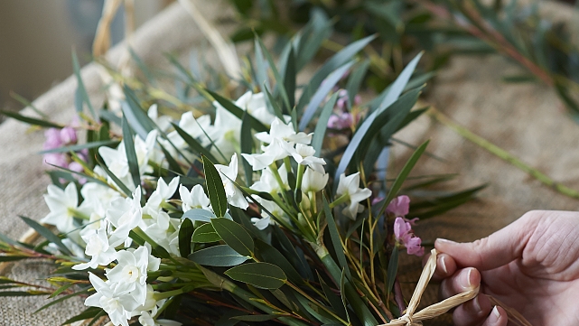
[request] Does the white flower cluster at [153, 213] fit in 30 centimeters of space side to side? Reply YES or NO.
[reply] YES
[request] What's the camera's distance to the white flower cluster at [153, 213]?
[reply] 50.5 centimeters
